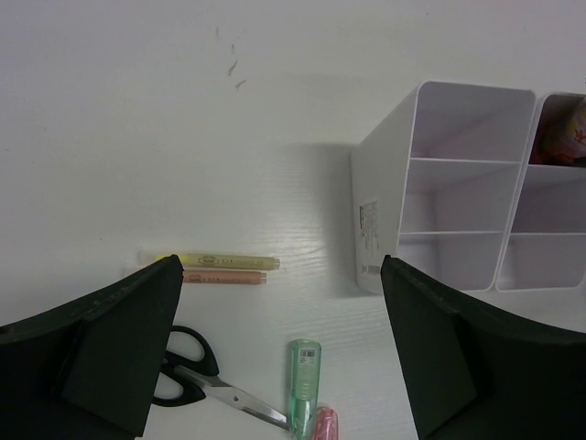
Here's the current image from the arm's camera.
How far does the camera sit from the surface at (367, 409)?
That's 332 millimetres.
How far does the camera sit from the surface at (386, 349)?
That's 344 millimetres.
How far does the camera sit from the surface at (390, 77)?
That's 386 millimetres.
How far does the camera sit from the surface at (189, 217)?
That's 320 millimetres.
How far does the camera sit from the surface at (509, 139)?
That's 275 millimetres.
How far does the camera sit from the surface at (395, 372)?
That's 342 millimetres.
